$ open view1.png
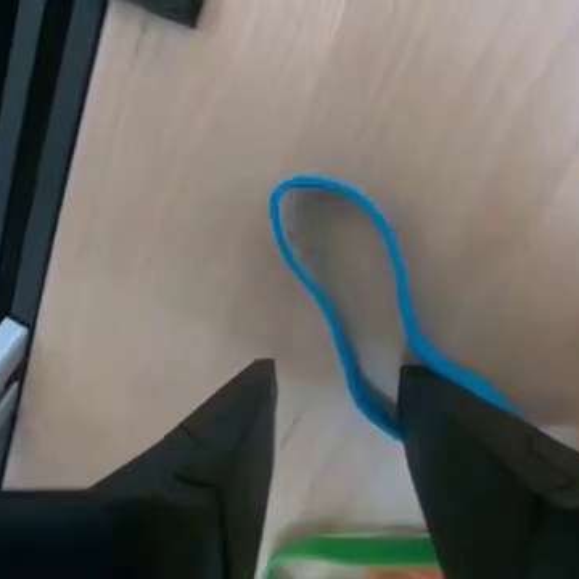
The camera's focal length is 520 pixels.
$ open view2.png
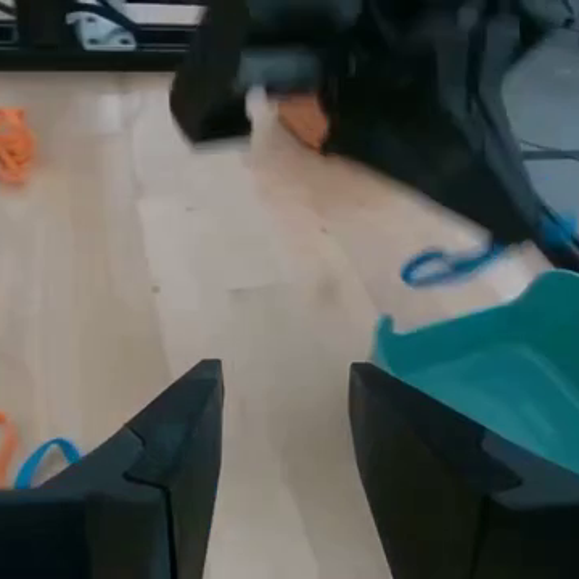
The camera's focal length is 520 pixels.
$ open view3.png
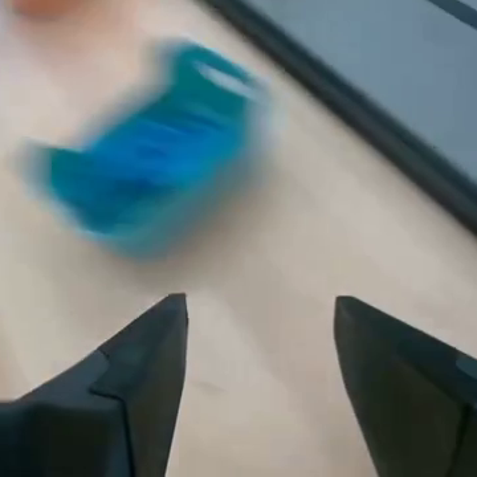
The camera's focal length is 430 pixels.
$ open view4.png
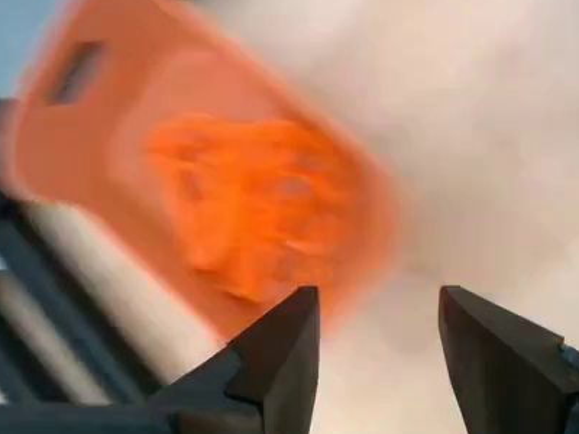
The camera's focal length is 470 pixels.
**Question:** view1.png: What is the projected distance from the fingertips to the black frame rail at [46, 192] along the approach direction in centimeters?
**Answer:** 1.6

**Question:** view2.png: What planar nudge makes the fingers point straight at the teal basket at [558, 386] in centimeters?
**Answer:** 17.9 to the right, then 10.6 down

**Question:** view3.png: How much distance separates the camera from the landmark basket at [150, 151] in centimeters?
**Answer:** 30.0

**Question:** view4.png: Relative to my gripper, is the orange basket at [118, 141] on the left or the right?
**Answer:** left

